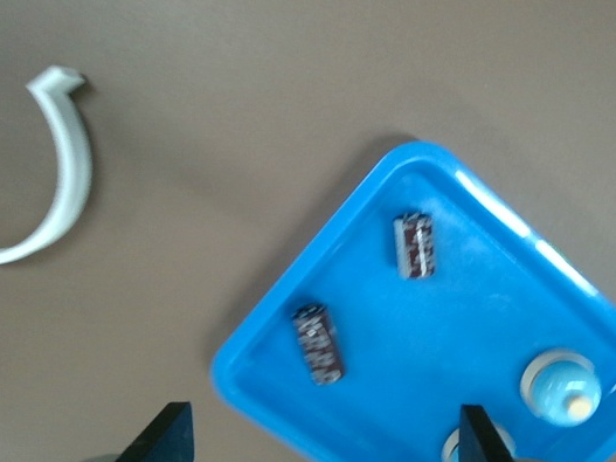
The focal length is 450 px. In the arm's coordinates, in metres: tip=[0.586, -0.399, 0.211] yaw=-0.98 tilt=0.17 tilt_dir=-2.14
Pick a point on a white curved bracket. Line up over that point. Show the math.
White curved bracket: at (53, 85)
Going straight down, the gripper lands at: (323, 271)
Gap right in the image ≈ -0.178 m
Gap up in the image ≈ 0.142 m
Image right, in the arm's axes = (cos(yaw), sin(yaw)) = (cos(-0.98), sin(-0.98)) = (0.557, -0.830)
Image up, in the arm's axes = (-sin(yaw), cos(yaw)) = (0.830, 0.557)
Move = gap right · image right + gap up · image up = -0.178 · (0.557, -0.830) + 0.142 · (0.830, 0.557) = (0.019, 0.227) m
Goal = tip + move = (0.586, -0.399) + (0.019, 0.227) = (0.605, -0.172) m
Length of the move = √(0.019² + 0.227²) = 0.228 m
Lined up to begin with (within 0.02 m)? 0.228 ≥ 0.02, so no
